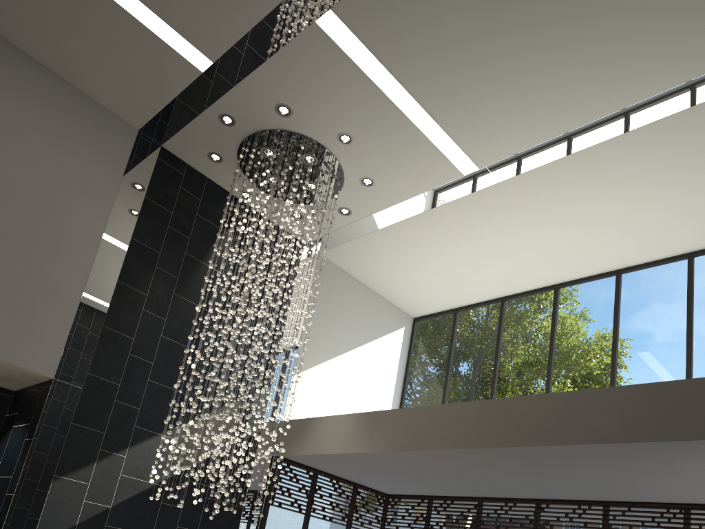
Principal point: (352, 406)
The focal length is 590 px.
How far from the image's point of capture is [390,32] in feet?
17.0

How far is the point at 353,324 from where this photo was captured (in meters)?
9.29

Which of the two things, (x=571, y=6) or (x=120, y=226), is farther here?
(x=120, y=226)

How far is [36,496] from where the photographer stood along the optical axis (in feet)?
19.3

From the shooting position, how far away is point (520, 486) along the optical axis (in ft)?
23.2

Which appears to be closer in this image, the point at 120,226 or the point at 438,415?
the point at 438,415

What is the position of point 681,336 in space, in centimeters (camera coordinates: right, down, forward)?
(393, -84, 707)

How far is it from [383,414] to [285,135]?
10.8 feet

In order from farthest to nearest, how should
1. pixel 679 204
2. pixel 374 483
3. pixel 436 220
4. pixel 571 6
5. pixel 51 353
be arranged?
pixel 374 483 > pixel 436 220 > pixel 679 204 > pixel 51 353 > pixel 571 6

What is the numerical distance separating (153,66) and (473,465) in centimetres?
528

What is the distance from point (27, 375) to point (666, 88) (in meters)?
6.66

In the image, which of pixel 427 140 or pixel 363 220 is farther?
pixel 363 220

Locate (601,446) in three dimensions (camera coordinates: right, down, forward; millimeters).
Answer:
(2086, 331, 4976)

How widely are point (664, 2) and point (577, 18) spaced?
62cm

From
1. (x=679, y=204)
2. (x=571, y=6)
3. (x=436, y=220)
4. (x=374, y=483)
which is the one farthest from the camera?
(x=374, y=483)

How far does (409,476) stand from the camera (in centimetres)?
768

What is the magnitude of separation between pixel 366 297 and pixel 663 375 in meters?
4.49

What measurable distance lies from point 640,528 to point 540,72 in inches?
190

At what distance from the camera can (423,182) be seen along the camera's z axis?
6966mm

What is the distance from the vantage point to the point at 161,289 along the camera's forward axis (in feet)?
23.0

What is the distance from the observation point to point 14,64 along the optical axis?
6049mm

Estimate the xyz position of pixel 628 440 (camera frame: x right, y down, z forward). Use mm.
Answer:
(2217, 267, 4760)

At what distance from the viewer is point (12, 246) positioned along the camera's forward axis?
5904mm
